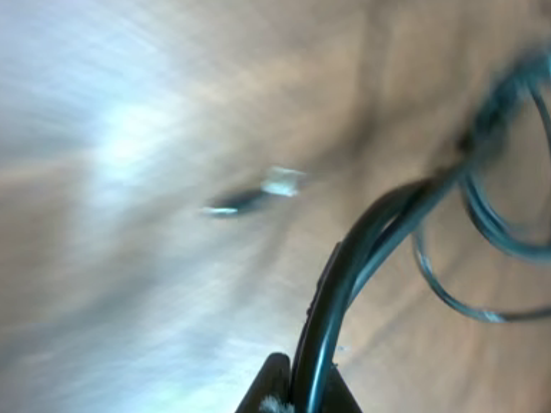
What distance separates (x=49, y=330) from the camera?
215 millimetres

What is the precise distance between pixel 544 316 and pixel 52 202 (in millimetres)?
372

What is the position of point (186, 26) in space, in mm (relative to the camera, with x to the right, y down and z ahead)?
(-42, -87, 229)

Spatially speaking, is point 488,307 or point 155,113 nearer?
point 155,113

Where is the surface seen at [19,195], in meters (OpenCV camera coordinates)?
(-0.109, -0.005, 0.206)

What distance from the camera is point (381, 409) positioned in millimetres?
302

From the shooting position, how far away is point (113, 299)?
225 millimetres

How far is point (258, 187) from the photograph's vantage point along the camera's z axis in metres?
0.25

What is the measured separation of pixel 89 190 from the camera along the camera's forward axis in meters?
0.22

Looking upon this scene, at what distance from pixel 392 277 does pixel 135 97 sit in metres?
0.19

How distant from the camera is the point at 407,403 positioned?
0.31m

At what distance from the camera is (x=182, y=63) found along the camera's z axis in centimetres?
23.0

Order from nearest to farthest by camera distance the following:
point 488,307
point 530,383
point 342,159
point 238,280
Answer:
1. point 238,280
2. point 342,159
3. point 488,307
4. point 530,383

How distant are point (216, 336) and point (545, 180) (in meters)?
0.28

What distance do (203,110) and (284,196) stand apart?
0.06 metres

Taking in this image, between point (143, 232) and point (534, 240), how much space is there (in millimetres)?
299

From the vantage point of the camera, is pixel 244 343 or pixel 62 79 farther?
pixel 244 343

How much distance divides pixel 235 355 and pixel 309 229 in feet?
0.27

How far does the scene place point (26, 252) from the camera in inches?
8.21

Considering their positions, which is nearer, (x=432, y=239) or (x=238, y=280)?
(x=238, y=280)

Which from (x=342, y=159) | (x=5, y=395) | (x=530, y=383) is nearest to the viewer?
(x=5, y=395)

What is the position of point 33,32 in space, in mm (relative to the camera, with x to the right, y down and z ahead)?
(-101, -74, 203)

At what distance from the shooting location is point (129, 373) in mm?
231
